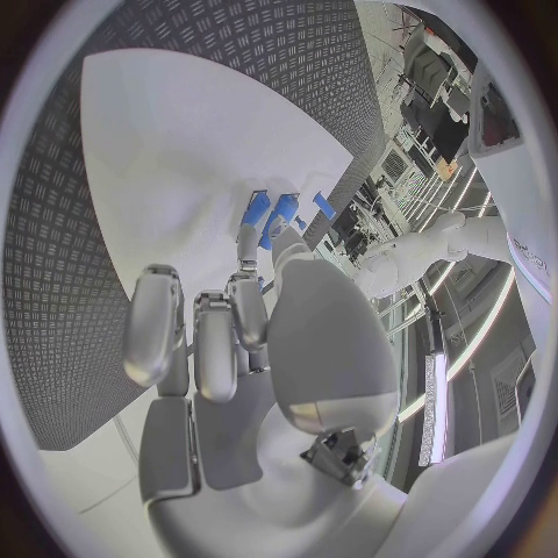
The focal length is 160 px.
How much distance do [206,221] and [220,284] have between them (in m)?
0.122

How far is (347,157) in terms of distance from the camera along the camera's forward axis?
24.3 centimetres

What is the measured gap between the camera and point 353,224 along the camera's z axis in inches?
68.07

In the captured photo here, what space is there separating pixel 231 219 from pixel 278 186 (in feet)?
0.173

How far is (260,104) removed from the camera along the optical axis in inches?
3.18

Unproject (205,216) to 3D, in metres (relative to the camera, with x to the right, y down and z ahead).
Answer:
(-0.057, -0.041, 0.119)

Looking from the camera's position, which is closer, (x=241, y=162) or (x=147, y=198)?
(x=147, y=198)

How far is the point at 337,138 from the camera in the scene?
0.180 metres

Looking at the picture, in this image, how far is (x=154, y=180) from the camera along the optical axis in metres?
0.067

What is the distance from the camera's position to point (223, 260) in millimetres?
193

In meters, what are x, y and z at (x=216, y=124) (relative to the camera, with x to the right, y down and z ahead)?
(-0.034, -0.074, 0.073)

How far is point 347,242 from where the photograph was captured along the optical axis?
1855mm

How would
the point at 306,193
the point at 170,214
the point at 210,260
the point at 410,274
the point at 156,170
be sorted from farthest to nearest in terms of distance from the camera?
the point at 410,274, the point at 306,193, the point at 210,260, the point at 170,214, the point at 156,170

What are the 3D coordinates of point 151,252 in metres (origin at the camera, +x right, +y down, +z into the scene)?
(-0.094, -0.016, 0.098)

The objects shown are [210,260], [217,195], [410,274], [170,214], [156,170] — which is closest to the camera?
[156,170]

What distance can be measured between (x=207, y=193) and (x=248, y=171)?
0.124 ft

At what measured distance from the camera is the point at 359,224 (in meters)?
1.717

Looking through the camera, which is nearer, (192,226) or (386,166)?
(192,226)

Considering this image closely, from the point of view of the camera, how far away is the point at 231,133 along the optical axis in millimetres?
84

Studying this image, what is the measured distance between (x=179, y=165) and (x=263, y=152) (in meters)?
0.070

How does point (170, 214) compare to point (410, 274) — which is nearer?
point (170, 214)

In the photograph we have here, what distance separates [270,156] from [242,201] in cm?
4.3

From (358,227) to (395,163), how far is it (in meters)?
1.417
